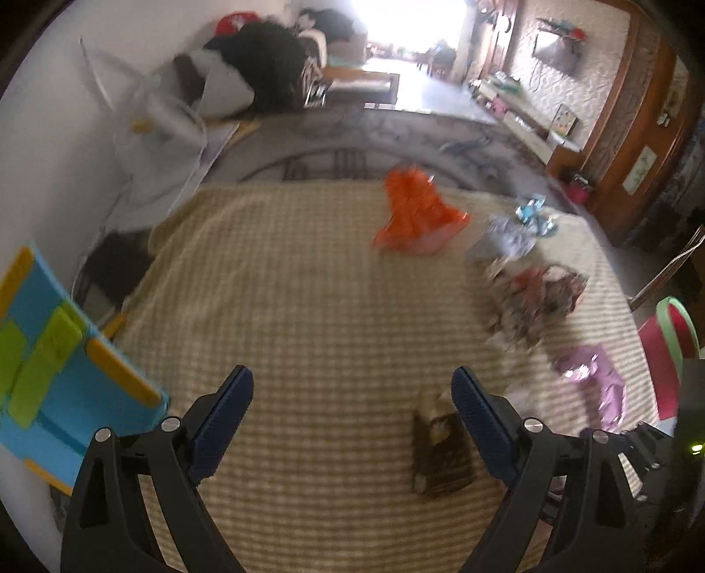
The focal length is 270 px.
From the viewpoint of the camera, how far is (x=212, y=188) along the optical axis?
0.33 metres

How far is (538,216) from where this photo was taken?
0.30m

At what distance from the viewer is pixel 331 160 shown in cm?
38.8

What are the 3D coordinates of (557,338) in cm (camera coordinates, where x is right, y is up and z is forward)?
(23.8, -4.8, 24.7)

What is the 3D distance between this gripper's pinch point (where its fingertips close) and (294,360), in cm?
11.0

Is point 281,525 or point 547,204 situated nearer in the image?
point 281,525

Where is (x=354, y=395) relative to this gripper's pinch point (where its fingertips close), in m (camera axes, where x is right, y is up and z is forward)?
(0.002, -0.046, 0.084)

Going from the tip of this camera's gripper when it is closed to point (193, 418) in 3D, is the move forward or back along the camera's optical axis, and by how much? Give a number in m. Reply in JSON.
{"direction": "back", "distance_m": 0.060}

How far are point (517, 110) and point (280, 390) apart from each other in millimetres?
3338

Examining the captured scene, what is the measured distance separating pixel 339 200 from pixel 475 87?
407.2 centimetres

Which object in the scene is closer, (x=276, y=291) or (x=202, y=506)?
(x=202, y=506)

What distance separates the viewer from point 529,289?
8.06 inches

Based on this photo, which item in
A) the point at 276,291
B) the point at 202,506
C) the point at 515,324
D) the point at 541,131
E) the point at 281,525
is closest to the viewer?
the point at 202,506

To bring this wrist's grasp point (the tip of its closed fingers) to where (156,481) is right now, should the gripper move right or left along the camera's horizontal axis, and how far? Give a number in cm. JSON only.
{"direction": "left", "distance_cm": 4.8}

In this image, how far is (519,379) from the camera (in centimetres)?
22.3

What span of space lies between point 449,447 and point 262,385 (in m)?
0.16

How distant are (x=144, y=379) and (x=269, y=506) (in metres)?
0.15

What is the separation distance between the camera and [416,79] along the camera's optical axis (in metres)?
3.07

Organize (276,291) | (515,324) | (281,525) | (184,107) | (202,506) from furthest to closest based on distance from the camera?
(184,107) > (276,291) > (515,324) > (281,525) > (202,506)

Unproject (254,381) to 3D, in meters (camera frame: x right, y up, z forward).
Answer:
(-0.083, -0.072, 0.214)

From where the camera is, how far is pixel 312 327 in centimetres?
24.3

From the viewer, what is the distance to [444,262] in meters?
0.29

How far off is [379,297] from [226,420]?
20.0cm

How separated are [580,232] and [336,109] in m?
0.57

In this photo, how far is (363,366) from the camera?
22.7cm

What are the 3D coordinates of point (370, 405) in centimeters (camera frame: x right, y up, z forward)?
(1.5, -8.9, 21.1)
